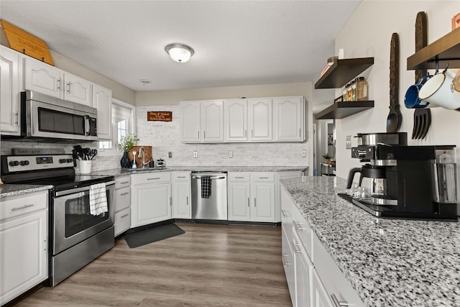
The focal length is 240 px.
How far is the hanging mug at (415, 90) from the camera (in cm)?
109.8
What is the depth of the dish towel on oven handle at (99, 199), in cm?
264.1
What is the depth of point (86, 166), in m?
3.123
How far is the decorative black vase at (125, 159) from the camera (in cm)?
425.8
